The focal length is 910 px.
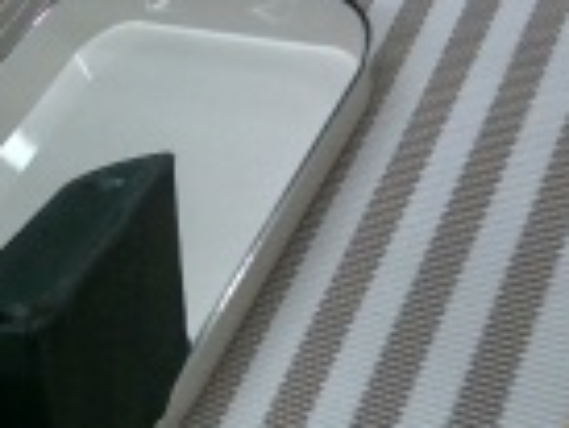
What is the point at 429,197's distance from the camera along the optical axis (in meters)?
0.24

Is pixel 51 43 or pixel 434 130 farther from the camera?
pixel 51 43

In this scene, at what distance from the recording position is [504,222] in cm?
22.1

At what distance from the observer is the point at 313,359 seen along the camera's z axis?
0.23 metres

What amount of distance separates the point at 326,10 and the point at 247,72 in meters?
0.04

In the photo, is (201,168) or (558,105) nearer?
(558,105)

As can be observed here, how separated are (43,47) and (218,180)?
108mm

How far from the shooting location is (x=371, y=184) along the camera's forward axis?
0.813 feet

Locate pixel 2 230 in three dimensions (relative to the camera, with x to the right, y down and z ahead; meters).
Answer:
(-0.091, 0.005, 0.311)

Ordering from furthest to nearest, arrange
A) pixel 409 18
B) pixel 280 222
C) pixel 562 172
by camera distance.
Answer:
pixel 409 18
pixel 280 222
pixel 562 172

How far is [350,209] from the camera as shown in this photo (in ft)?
0.81

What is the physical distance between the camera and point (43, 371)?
0.228 ft

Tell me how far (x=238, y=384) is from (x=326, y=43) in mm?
113

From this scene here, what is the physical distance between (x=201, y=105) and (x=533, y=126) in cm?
11.5

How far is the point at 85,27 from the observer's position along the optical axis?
347 mm

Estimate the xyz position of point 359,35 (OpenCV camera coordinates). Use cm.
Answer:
(2.3, -5.4, 27.0)

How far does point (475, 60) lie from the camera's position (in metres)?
0.26

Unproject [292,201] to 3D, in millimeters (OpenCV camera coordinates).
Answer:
(3, -4, 246)

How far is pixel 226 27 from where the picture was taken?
0.31 m

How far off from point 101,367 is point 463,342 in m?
0.14

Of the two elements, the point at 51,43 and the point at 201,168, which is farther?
the point at 51,43

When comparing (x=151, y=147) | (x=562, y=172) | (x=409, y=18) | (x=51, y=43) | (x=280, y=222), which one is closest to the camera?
(x=562, y=172)

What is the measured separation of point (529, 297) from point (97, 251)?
0.15 meters
